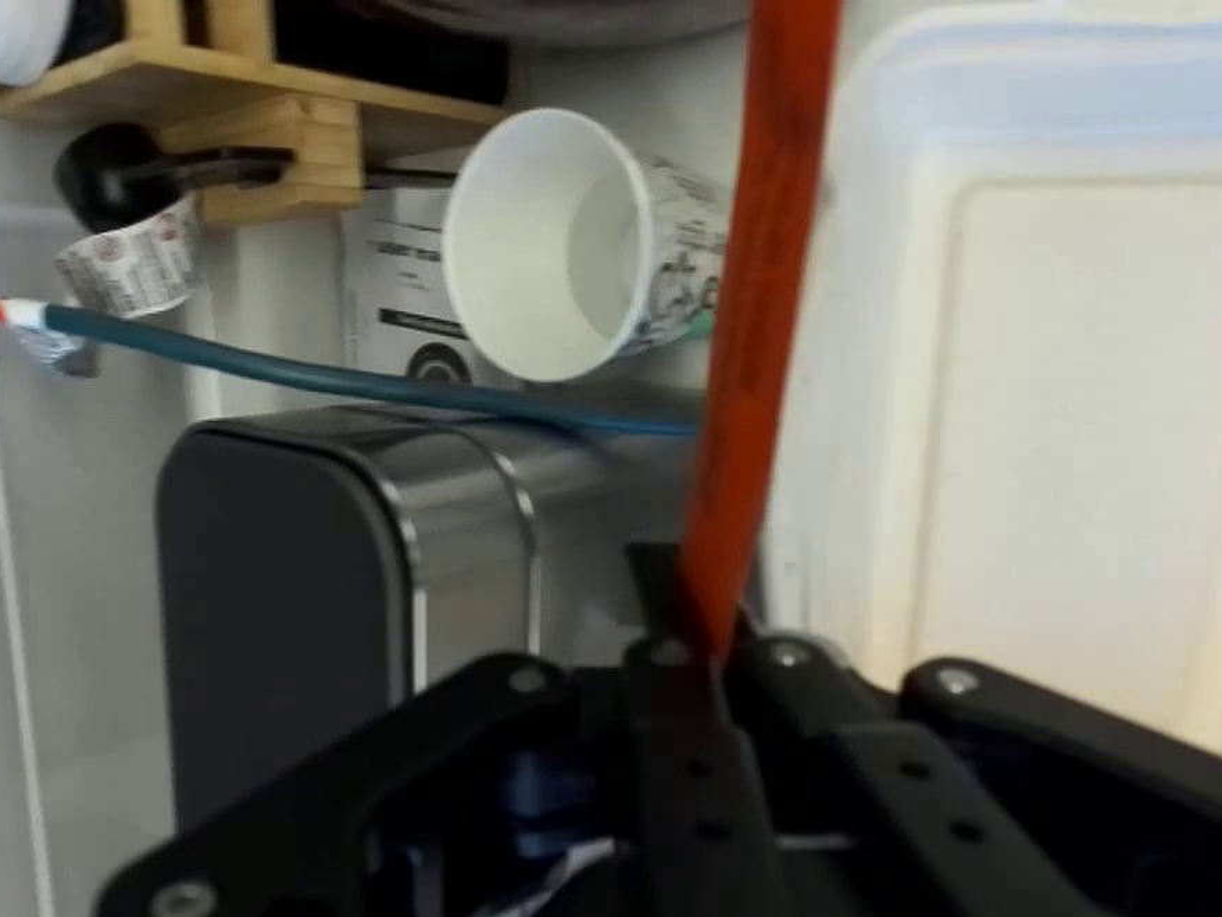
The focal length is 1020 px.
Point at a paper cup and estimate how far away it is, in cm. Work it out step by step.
Location: (581, 227)
Edges: (451, 196), (696, 320)
Span in pixels = sqrt((696 - 451)^2 + (320 - 196)^2) = 275 px
Physical span ≈ 9.4 cm
Distance from the camera = focal length * physical span / span in pixels = 1020 * 9.4 / 275 = 34.9 cm
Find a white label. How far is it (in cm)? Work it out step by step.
Location: (131, 273)
Edges: (123, 228), (160, 312)
Span in pixels = sqrt((160 - 123)^2 + (312 - 228)^2) = 92 px
Physical span ≈ 3.6 cm
Distance from the camera = focal length * physical span / span in pixels = 1020 * 3.6 / 92 = 39.9 cm
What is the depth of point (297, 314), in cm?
47.7
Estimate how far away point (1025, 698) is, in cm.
11.7
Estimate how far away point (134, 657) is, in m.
0.510
